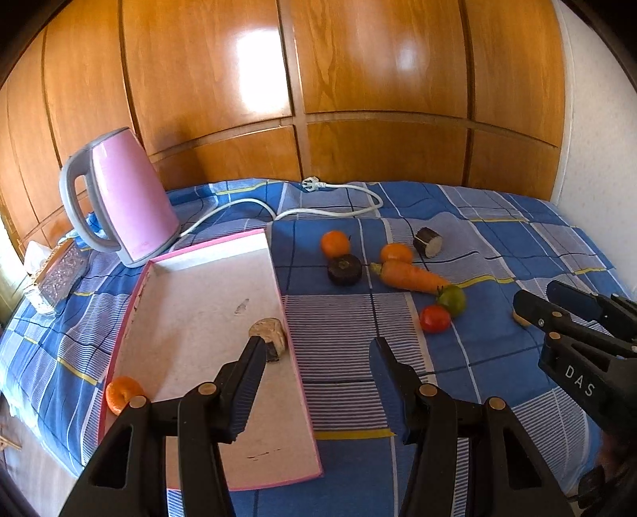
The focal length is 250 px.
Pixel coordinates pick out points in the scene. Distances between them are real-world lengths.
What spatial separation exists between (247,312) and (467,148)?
56.7 cm

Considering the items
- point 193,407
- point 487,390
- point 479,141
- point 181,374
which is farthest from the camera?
point 479,141

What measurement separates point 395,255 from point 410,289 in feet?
0.150

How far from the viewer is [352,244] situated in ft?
1.066

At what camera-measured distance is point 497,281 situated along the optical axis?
24.6cm

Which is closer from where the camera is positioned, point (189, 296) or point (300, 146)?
point (189, 296)

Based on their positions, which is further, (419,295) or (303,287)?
(303,287)

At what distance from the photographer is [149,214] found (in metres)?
0.331

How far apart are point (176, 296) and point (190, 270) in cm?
5.1

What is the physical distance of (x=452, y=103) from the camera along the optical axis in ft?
1.189

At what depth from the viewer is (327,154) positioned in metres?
0.463

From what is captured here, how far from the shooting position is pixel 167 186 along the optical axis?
488mm

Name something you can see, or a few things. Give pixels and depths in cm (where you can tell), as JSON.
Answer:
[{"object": "green tomato", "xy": [452, 299], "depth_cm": 21.2}, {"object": "carrot", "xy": [410, 276], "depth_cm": 24.7}, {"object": "pink-rimmed tray", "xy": [199, 255], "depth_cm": 31.6}, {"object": "glass box", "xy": [60, 275]}, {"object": "pink kettle", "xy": [127, 199], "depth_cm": 29.0}, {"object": "red tomato", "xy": [435, 318], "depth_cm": 20.3}]

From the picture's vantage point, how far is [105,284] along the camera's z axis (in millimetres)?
325

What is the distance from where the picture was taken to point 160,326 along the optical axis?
0.783 feet

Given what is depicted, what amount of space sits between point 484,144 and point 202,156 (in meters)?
0.648

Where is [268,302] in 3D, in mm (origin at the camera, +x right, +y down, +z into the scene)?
(-51, 27, 258)

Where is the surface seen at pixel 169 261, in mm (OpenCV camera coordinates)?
(-214, -23, 310)
